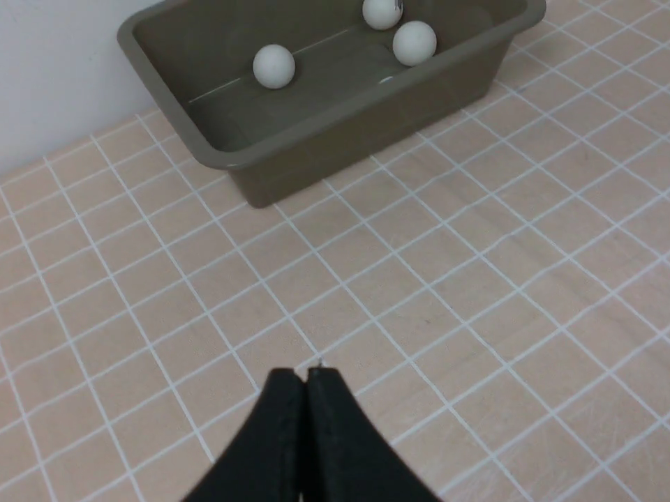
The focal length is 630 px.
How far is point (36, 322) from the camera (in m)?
0.47
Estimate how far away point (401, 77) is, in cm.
45.6
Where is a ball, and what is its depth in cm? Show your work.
Location: (274, 60)
Endpoints: (273, 44), (273, 88)
Size in the image = 88 − 44 = 44 px
Actual size ≈ 3.9 cm
Distance = focal length × actual size / size in the image = 630 × 3.9 / 44 = 55.8 cm
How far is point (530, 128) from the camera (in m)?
0.53
